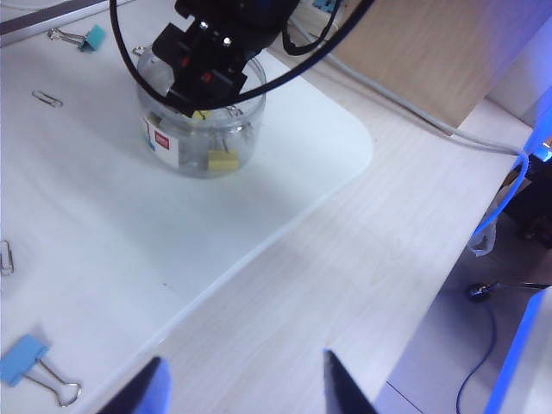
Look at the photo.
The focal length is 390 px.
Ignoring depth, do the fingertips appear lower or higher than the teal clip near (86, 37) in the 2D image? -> lower
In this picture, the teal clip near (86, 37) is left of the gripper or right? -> left
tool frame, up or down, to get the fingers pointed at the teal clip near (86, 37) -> up
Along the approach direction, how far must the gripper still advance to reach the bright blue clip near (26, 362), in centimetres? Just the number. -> 9.0
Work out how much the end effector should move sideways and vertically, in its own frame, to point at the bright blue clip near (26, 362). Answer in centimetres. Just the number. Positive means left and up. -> (14.2, -11.0)
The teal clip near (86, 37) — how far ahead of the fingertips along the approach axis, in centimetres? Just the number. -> 33.5
